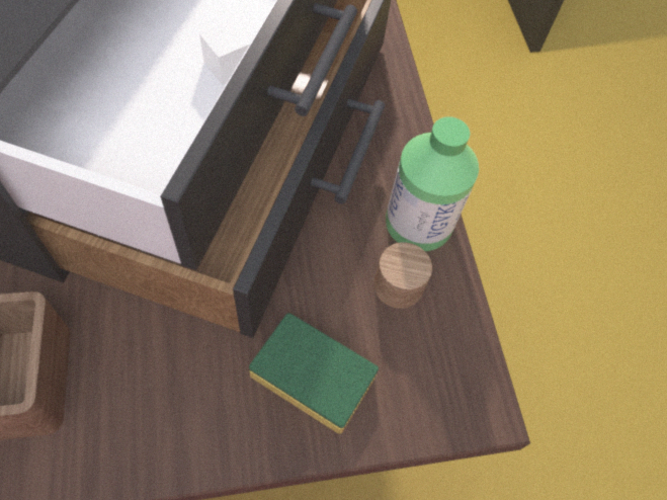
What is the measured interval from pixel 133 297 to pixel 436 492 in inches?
33.50

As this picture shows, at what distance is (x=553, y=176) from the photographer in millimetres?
1580

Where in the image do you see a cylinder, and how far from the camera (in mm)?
(402,274), 535 mm

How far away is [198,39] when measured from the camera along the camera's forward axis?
0.562m

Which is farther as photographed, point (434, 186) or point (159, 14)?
point (159, 14)

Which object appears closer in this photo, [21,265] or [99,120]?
[99,120]

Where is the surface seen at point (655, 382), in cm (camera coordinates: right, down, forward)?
(68.9, 28.3, 132.7)

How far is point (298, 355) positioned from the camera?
1.671 ft

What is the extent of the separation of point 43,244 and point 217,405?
0.193 meters

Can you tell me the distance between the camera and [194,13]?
1.897 feet

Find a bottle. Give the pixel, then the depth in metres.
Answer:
(432,185), 0.510 metres

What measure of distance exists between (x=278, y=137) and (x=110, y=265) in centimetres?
22.5

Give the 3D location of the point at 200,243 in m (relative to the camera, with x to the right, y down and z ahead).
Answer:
(-0.094, -0.005, 0.439)

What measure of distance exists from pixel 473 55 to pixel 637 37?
20.56 inches

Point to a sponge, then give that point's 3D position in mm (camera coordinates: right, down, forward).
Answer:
[313,371], at (-17, 99, 504)

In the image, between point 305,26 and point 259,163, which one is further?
point 259,163

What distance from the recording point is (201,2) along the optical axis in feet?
1.924

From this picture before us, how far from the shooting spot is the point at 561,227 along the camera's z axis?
4.940ft

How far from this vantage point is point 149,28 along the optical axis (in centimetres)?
56.5

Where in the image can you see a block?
[224, 49]

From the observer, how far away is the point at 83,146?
0.496 meters
